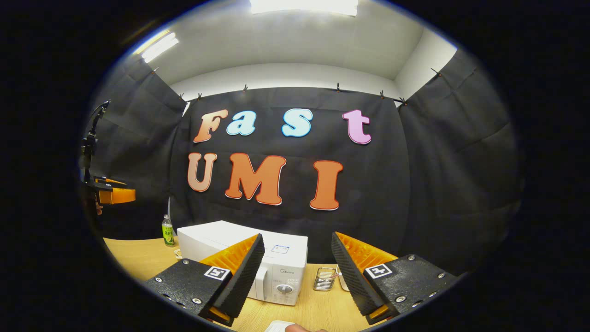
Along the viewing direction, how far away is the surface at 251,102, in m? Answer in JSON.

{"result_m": 0.936}

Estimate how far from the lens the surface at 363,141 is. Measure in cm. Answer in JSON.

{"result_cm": 79.0}

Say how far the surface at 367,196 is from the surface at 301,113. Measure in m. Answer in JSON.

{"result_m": 0.681}

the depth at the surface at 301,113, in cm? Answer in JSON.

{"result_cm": 86.3}

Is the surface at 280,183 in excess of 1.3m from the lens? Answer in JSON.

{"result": false}

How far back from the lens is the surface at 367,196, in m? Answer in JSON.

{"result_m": 0.718}

